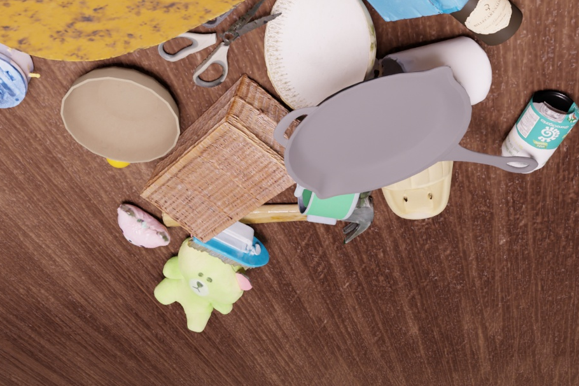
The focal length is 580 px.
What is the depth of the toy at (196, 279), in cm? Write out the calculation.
Opposite edges: (170, 258), (230, 311)
Physical size ≈ 14.0 cm
Size in pixels = √((230 − 170)² + (311 − 258)²) = 80 px
Distance from the camera = focal length × physical size / size in pixels = 580 × 14.0 / 80 = 101.5 cm
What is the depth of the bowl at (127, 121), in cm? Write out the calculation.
Opposite edges: (60, 114), (179, 114)
Physical size ≈ 15.4 cm
Size in pixels = 179 − 60 = 119 px
Distance from the camera = focal length × physical size / size in pixels = 580 × 15.4 / 119 = 75.1 cm
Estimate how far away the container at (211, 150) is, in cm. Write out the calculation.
Opposite edges: (172, 220), (287, 109)
Physical size ≈ 20.5 cm
Size in pixels = √((287 − 172)² + (220 − 109)²) = 160 px
Distance from the camera = focal length × physical size / size in pixels = 580 × 20.5 / 160 = 74.3 cm
